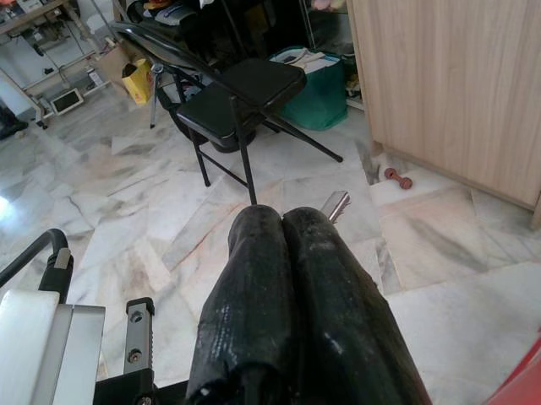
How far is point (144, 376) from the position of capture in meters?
0.164

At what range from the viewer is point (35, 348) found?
0.098 metres

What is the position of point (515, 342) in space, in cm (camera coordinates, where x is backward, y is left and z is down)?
(-79.6, -57.5, 33.8)

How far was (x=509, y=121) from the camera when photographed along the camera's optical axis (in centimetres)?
80.9

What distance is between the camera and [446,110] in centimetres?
93.3

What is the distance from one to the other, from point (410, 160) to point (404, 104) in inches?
10.21

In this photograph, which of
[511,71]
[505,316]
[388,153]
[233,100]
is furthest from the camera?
[388,153]

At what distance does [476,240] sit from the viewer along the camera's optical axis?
0.989 metres

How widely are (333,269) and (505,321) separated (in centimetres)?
99.3

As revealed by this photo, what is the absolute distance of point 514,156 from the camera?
0.857 meters

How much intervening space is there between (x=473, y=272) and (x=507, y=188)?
0.827ft

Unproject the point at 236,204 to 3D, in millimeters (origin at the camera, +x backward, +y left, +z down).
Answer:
(-1479, 147, 28)

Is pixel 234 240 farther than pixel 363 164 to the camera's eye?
No

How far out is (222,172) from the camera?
167.8 centimetres

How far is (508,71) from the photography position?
737mm

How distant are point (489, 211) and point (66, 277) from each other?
117.2cm

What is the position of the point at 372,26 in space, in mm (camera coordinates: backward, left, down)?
(-955, -288, -484)

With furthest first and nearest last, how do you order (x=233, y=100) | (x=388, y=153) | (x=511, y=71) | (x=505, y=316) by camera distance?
(x=388, y=153) > (x=233, y=100) > (x=505, y=316) > (x=511, y=71)

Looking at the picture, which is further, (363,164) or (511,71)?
(363,164)

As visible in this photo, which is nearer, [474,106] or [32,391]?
[32,391]

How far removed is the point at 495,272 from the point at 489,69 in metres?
0.524

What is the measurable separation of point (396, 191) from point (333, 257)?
3.991 ft

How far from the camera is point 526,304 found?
0.841 m
